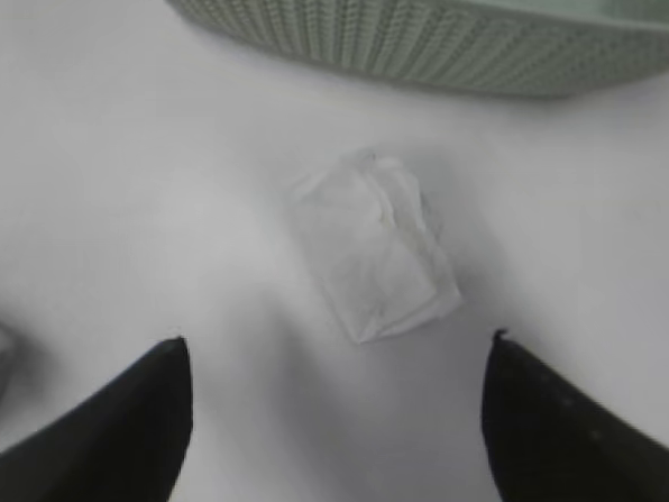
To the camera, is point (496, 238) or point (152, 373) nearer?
point (152, 373)

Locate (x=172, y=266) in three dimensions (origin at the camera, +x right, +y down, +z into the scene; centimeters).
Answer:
(-6.2, 0.6, 20.9)

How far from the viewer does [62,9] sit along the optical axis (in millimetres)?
212

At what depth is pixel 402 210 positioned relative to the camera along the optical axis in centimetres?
19.3

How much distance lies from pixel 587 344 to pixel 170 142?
178mm

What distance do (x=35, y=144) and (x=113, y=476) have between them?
0.548ft

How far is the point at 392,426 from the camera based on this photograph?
210 millimetres

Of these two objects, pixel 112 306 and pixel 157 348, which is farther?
pixel 112 306

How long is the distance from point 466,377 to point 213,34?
165mm

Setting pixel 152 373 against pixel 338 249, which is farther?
pixel 338 249

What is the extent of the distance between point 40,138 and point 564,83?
0.613ft

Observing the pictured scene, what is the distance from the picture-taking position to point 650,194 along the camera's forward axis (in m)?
0.218

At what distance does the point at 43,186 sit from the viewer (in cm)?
20.9

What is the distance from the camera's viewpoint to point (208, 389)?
0.683ft

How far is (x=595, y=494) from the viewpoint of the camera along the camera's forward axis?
0.248 ft

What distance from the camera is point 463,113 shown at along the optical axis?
216 millimetres

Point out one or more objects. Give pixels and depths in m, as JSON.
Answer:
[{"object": "basket wall", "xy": [414, 39], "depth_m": 0.152}, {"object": "wad", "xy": [375, 257], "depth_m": 0.195}]

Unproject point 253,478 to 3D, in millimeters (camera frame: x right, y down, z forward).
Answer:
(-30, 84, 207)
